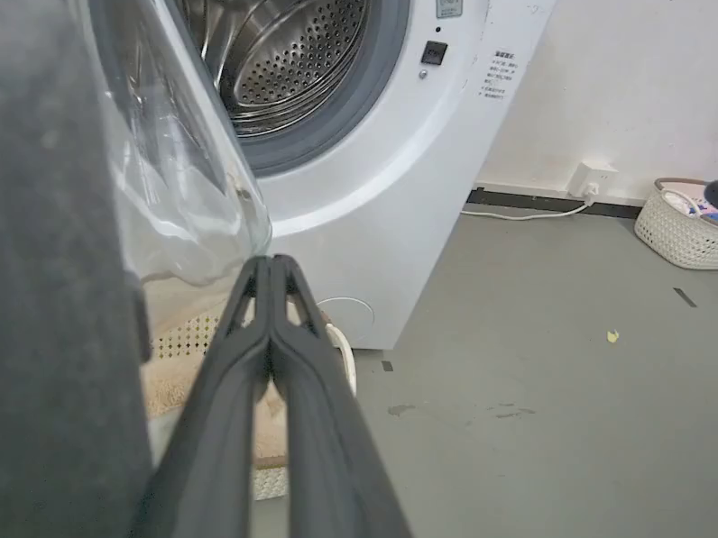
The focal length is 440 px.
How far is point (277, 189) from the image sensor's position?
518mm

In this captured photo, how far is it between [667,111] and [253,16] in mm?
1063

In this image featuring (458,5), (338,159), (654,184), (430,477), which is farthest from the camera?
(654,184)

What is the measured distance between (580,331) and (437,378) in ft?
1.186

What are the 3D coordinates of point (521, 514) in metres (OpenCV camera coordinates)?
(0.211, 0.323, 0.633)

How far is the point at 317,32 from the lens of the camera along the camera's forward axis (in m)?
0.739

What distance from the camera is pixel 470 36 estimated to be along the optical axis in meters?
0.446

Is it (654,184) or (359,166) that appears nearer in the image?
(359,166)

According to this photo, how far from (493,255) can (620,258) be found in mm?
363

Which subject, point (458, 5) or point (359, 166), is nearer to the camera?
point (458, 5)

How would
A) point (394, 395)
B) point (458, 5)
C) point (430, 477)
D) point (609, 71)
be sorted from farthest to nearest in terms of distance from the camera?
1. point (609, 71)
2. point (394, 395)
3. point (430, 477)
4. point (458, 5)

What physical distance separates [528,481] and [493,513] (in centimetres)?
8.0

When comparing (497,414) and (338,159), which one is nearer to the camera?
(338,159)

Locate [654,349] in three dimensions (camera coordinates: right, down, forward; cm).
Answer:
(57.3, 15.6, 96.5)

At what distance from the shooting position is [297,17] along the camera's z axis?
72.1cm

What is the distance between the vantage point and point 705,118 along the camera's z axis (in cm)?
123.6

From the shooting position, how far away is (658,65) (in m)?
1.103

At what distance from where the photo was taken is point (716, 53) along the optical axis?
3.652 ft

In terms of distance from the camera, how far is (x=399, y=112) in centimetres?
48.8

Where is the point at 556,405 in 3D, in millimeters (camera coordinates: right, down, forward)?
(318, 223, 794)

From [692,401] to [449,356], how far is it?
1.452 feet

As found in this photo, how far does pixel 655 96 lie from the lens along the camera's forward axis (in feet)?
3.807

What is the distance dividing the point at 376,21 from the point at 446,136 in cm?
14.3
